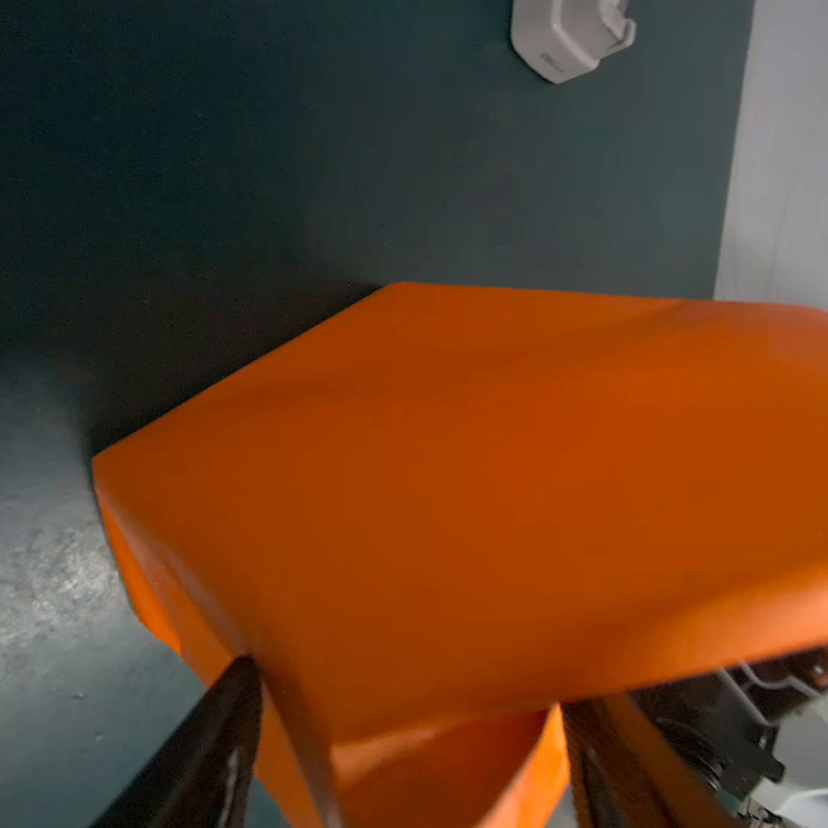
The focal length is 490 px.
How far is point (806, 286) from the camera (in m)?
0.53
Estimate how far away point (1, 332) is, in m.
0.13
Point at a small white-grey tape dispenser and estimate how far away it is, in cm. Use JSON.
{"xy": [570, 30], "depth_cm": 23.3}
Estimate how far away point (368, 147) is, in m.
0.20
